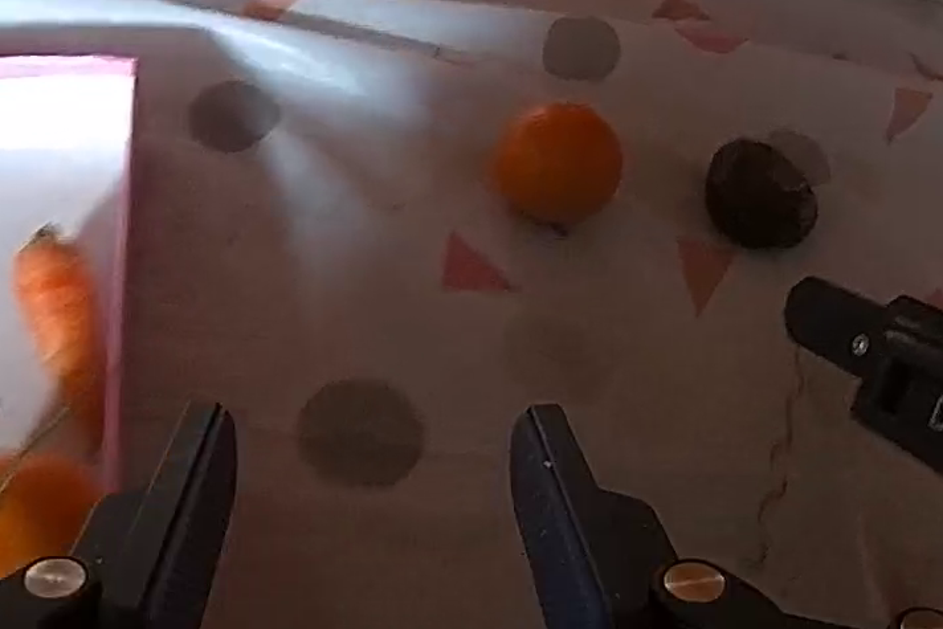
In reality, the orange at pixel (556,160) is 38 mm wide.
The depth of the carrot is 189 mm.
